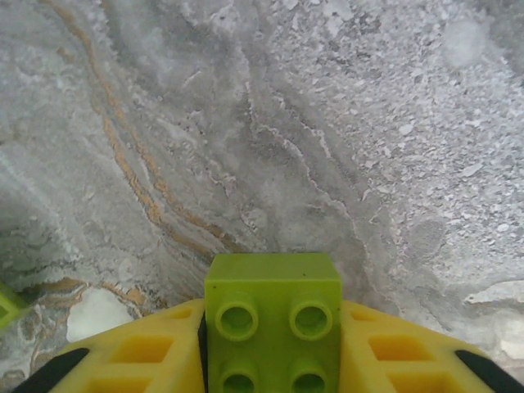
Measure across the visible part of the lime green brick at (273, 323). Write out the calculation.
Physical span ≈ 3.1 cm
Endpoints: (206, 323), (340, 323)
Span in pixels = 340 - 206 = 134 px
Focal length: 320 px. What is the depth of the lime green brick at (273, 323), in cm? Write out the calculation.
Distance from the camera = focal length * physical span / span in pixels = 320 * 3.1 / 134 = 7.4 cm
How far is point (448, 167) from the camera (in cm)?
9.0
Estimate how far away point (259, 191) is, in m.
0.089
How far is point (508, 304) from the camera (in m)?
0.098
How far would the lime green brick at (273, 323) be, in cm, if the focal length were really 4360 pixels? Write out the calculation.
Distance from the camera = focal length * physical span / span in pixels = 4360 * 3.1 / 134 = 100.9 cm
